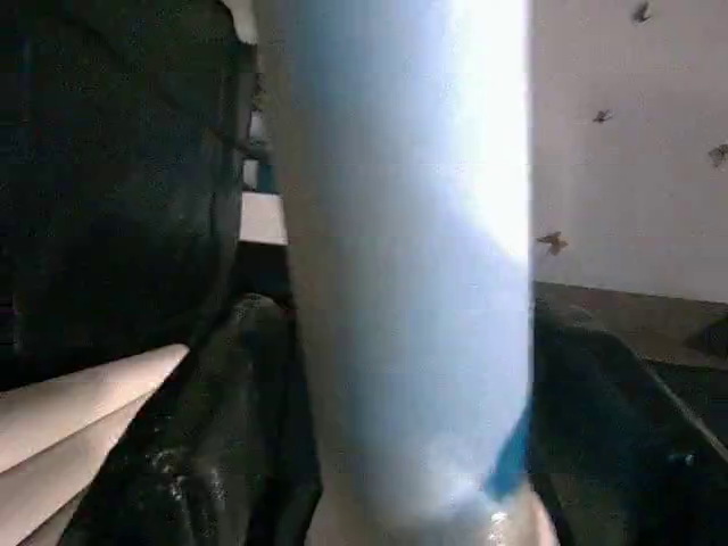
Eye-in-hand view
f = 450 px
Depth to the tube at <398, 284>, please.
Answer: 70 mm
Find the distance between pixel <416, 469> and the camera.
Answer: 76 mm
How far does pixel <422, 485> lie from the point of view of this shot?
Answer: 77 mm
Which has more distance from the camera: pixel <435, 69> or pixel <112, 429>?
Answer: Pixel <112, 429>
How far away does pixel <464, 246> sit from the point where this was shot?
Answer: 70 mm
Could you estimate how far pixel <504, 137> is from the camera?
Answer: 70 mm
